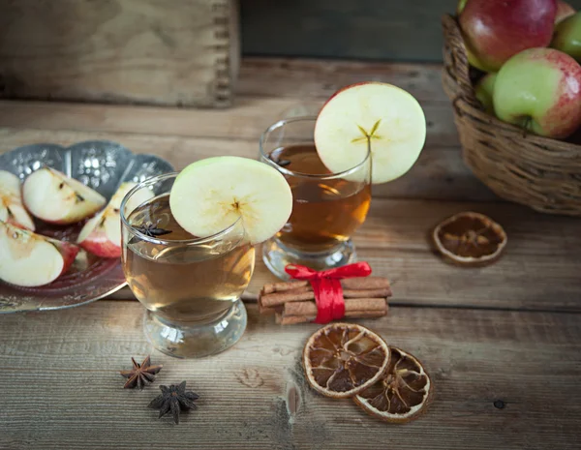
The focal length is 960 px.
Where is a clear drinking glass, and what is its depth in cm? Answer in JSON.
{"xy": [183, 274], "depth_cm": 52.5}
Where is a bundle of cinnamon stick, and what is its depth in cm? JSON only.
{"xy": [305, 306], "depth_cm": 57.9}
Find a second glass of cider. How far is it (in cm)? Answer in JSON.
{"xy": [314, 200], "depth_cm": 58.3}
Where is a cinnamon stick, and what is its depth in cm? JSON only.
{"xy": [311, 295], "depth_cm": 58.3}
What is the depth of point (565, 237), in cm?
66.9
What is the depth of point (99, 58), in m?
0.792
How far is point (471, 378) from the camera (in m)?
0.558
